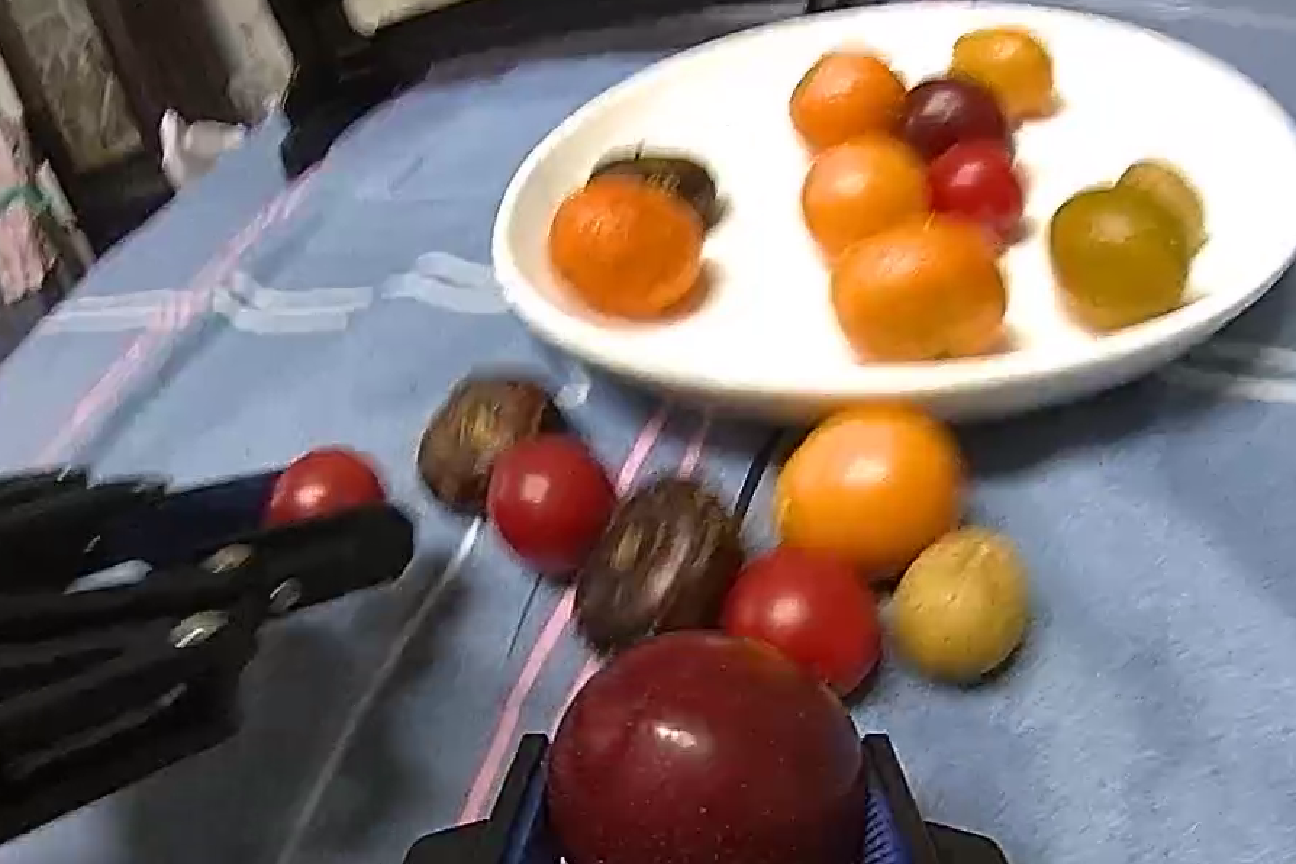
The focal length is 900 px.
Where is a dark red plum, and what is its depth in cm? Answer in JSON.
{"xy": [705, 805], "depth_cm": 9.6}
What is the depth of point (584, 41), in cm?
49.2
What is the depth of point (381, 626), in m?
0.211
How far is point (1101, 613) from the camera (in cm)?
16.6
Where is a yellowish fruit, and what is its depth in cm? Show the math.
Position in the image: (958, 602)
Edge pixels: (915, 672), (1012, 542)
Size in the image = √((1012 − 915)² + (672 − 542)²) = 162 px
True size ≈ 3.0 cm
Depth = focal length × true size / size in the image = 900 × 3.0 / 162 = 16.7 cm
